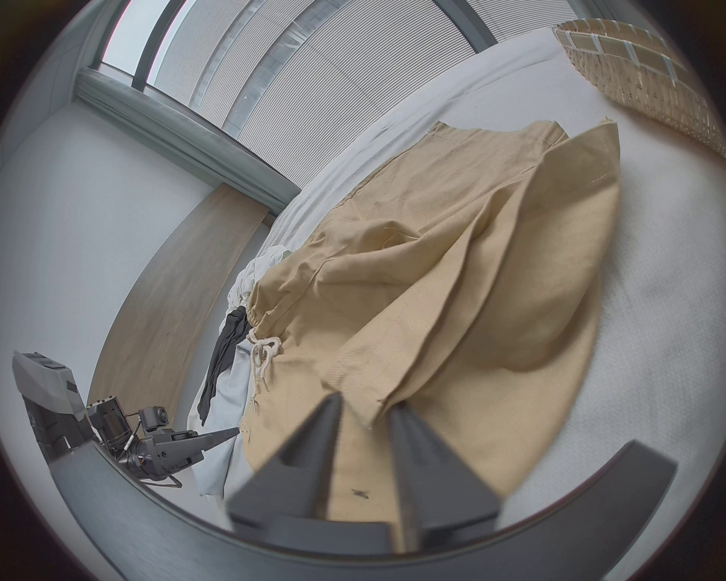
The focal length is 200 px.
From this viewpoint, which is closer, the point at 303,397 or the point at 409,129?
the point at 303,397

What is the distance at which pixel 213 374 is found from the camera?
358mm

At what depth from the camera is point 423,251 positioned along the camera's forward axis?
86 mm

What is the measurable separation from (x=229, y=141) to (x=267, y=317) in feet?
4.236

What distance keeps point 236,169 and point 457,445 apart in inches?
56.64

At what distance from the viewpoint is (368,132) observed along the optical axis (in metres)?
0.662

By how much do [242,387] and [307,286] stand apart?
0.283 meters

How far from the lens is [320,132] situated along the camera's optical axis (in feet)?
2.971

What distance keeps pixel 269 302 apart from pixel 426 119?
41.0cm

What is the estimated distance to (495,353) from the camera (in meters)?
0.081

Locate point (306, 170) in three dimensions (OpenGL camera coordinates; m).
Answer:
(-0.348, 0.754, -1.086)

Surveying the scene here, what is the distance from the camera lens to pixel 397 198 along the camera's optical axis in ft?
0.714

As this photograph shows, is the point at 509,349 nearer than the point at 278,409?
Yes

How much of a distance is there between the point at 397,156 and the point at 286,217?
0.790 metres

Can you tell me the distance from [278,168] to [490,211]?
1.398m

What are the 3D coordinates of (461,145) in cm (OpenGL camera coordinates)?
(11.4, 16.7, -17.7)

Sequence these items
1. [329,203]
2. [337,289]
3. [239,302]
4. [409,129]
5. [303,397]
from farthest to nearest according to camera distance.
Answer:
[239,302]
[329,203]
[409,129]
[303,397]
[337,289]

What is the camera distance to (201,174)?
0.954 metres

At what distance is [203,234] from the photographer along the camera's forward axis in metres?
0.860

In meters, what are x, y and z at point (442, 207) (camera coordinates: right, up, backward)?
(0.070, 0.072, -0.155)

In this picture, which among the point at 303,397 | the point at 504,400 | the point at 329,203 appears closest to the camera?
the point at 504,400

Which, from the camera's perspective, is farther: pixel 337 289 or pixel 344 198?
pixel 344 198

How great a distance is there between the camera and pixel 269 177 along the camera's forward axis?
1045 mm
